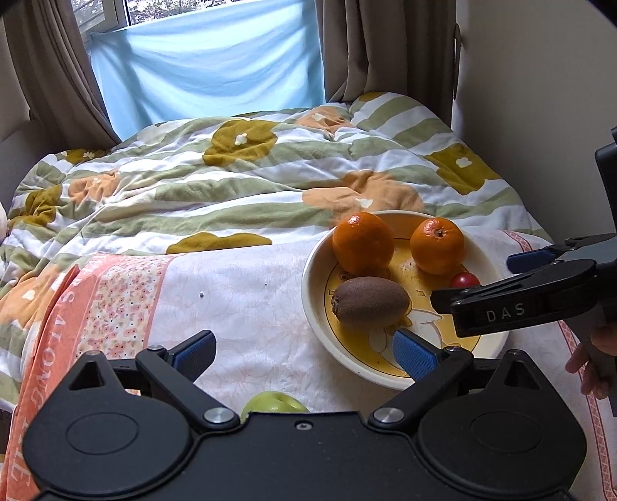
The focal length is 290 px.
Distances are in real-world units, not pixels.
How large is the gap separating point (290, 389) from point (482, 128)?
124.0 centimetres

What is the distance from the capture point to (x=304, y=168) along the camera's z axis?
2.412 ft

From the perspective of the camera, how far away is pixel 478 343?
22.0 centimetres

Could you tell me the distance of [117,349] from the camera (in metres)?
0.254

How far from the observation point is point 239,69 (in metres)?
1.132

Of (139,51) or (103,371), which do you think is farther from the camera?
(139,51)

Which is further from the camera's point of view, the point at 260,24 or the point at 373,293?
the point at 260,24

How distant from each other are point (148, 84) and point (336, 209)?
1.275 metres

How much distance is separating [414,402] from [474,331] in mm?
91

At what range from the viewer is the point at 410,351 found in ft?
0.379

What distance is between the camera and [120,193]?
79.8cm

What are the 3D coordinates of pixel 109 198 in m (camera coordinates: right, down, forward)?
(-0.648, -0.232, 0.782)

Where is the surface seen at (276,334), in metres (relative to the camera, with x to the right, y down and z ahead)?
(-0.025, 0.062, 0.260)

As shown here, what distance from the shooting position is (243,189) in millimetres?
727

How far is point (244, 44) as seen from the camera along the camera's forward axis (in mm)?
1037

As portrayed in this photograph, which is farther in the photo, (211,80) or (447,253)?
(211,80)

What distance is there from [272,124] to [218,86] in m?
0.636

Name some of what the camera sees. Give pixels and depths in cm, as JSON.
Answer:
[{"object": "striped quilt", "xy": [230, 173], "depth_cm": 76.4}, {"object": "green apple", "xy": [274, 401], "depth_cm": 17.6}, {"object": "light blue sheet", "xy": [208, 65], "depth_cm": 109.0}]
